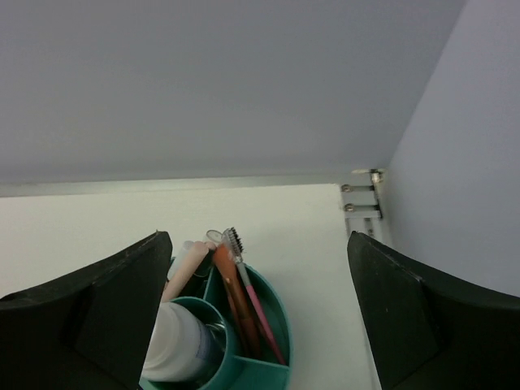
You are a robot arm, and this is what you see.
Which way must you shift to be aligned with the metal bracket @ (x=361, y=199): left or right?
right
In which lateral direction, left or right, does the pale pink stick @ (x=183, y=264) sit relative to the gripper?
The pale pink stick @ (x=183, y=264)? left.
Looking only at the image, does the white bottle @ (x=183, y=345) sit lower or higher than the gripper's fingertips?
The white bottle @ (x=183, y=345) is lower in the image.
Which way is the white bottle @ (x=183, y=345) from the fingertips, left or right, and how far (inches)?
Should be 1.6 inches left.
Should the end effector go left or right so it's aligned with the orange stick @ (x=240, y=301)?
Left, judging by the image.
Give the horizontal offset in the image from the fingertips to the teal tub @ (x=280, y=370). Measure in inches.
Looks like 0.7 inches right.
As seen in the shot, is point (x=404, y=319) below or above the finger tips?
In the shot, point (x=404, y=319) is below the finger tips.
